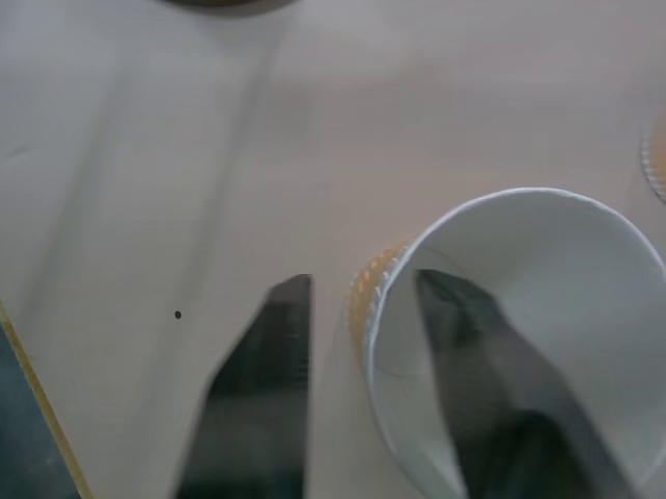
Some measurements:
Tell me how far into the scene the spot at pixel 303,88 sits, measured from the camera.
~173 mm
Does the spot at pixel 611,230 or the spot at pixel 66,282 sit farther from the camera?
the spot at pixel 66,282
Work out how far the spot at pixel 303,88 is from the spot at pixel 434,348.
~132 mm
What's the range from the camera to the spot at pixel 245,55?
~169 mm
